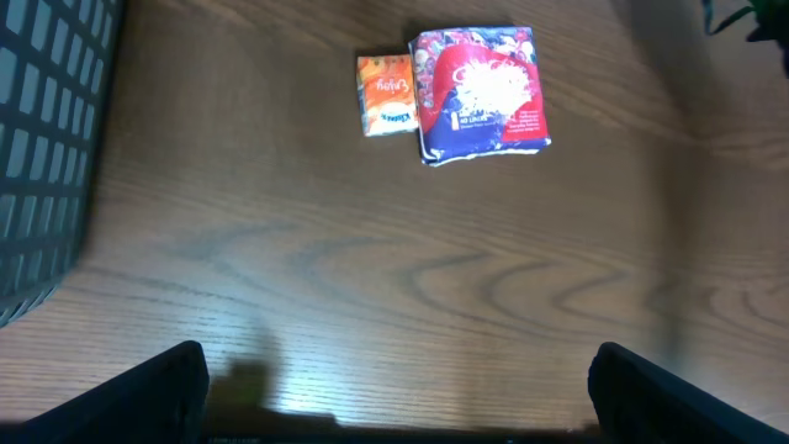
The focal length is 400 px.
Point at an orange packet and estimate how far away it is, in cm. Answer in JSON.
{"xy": [385, 74], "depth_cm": 38.9}
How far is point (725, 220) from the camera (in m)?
0.55
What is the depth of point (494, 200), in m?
0.46
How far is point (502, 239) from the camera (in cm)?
46.1
